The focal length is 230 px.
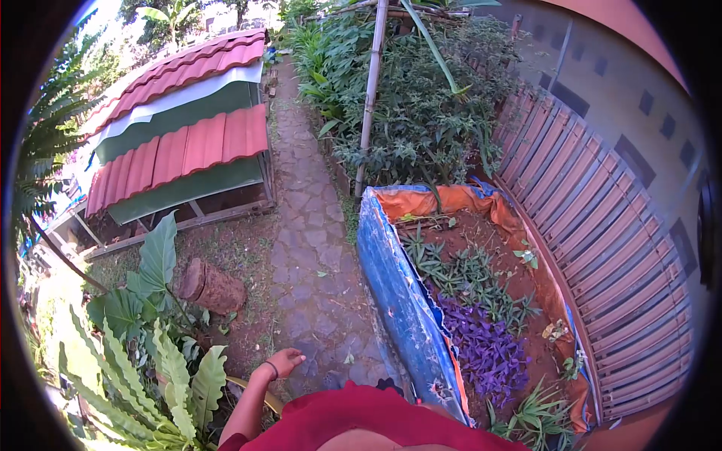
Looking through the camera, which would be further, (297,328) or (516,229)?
(516,229)

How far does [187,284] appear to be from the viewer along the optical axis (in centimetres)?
106.4

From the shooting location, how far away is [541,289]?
1.574m

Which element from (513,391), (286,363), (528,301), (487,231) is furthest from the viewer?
(487,231)

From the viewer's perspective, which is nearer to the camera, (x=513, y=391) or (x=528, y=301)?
(x=513, y=391)

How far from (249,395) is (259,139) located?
1286 millimetres

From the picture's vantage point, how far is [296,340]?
1.440 m

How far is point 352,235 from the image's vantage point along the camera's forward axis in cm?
201.6

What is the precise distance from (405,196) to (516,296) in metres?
1.263

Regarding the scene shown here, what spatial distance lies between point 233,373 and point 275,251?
107.5 cm

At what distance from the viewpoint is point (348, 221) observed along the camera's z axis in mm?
2154

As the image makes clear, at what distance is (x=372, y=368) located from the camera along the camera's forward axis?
4.606 feet

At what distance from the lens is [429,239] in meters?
1.707

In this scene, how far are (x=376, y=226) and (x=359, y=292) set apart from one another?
0.578m

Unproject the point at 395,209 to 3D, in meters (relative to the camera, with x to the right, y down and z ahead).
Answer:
(0.225, -0.162, 1.671)

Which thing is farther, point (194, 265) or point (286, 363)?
point (194, 265)

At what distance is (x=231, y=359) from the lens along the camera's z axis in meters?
1.259

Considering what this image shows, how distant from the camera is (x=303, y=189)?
2419 millimetres

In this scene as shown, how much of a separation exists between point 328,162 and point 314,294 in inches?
68.69

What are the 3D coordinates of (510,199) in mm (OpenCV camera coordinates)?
(1352, -298, 1825)

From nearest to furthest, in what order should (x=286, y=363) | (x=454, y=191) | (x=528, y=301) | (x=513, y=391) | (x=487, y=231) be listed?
(x=286, y=363) < (x=513, y=391) < (x=528, y=301) < (x=454, y=191) < (x=487, y=231)

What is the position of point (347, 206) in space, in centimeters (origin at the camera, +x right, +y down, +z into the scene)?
(-15.7, -24.3, 218.3)

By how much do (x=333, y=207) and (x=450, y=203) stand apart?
1098mm
